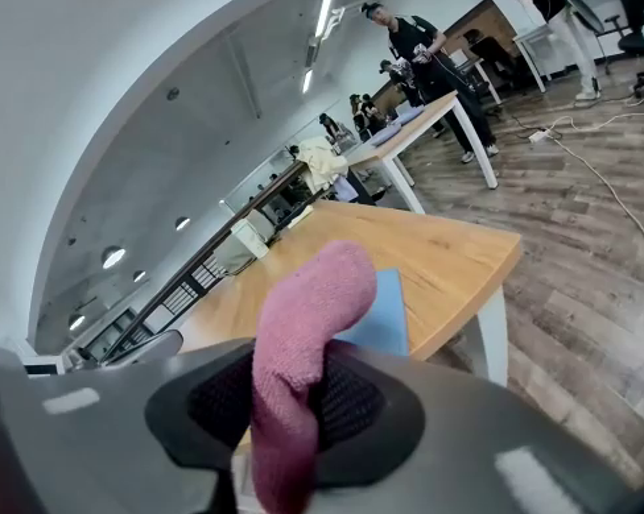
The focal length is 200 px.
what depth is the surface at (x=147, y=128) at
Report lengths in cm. 225.1
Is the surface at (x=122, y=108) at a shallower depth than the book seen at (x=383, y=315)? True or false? false
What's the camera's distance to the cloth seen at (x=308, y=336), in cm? 8.6
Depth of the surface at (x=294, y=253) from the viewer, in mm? 605
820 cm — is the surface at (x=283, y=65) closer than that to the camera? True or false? true
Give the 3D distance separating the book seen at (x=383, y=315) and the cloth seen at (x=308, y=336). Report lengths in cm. 14.7
